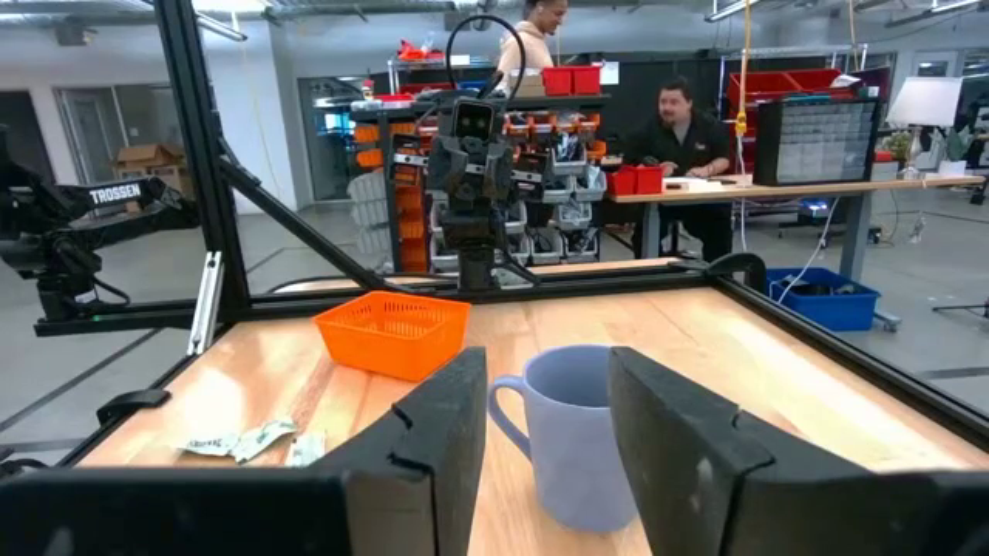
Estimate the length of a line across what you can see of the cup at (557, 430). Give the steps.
Physical size: about 11.3 cm
Opposite edges: (544, 353), (573, 526)
Apparent size = sqrt((573 - 544)^2 + (526 - 353)^2) = 175 px
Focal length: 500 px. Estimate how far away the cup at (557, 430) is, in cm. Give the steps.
Distance = focal length * physical size / apparent size = 500 * 11.3 / 175 = 32.3 cm
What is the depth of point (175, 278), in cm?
379.9
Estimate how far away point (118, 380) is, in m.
2.422
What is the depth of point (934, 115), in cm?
227.7
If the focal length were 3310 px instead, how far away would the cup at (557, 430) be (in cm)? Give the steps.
Distance = focal length * physical size / apparent size = 3310 * 11.3 / 175 = 213.7 cm
